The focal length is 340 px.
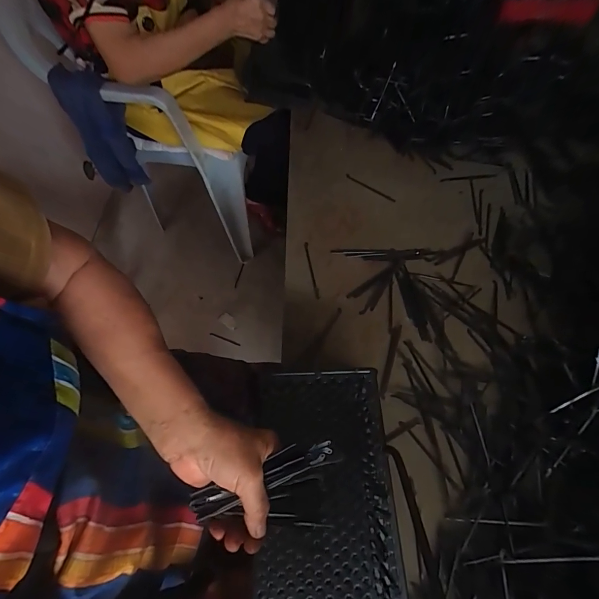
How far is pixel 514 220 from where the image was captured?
2.011 feet

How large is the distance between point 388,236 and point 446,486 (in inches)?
15.39

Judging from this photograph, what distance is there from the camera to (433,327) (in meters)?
0.53

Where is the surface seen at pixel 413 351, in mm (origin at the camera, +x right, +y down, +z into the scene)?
(172, 78, 514)

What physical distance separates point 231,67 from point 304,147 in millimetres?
307

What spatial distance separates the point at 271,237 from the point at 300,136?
1.678ft

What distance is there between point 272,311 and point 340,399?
27.36 inches

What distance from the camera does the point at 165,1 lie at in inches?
28.73

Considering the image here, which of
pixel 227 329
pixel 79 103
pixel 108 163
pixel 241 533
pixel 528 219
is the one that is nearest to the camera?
pixel 241 533

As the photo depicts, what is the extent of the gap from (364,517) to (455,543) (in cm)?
14.1

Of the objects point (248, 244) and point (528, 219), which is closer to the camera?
point (528, 219)

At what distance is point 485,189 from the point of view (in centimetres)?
65.9

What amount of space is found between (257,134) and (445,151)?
0.40 metres

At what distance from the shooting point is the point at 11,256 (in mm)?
244

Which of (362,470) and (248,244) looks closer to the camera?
(362,470)

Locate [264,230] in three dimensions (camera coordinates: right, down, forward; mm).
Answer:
(-122, -242, 1193)

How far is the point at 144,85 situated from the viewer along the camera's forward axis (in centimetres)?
69.0

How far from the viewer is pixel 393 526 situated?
0.34 meters

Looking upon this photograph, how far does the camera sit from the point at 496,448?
1.428ft

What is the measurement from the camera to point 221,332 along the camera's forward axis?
1090 millimetres

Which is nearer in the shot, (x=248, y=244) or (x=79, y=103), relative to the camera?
(x=79, y=103)

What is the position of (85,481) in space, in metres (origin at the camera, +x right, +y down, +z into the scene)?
(-0.161, 0.138, 0.258)

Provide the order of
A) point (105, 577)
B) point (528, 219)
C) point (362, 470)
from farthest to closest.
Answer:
point (528, 219), point (362, 470), point (105, 577)
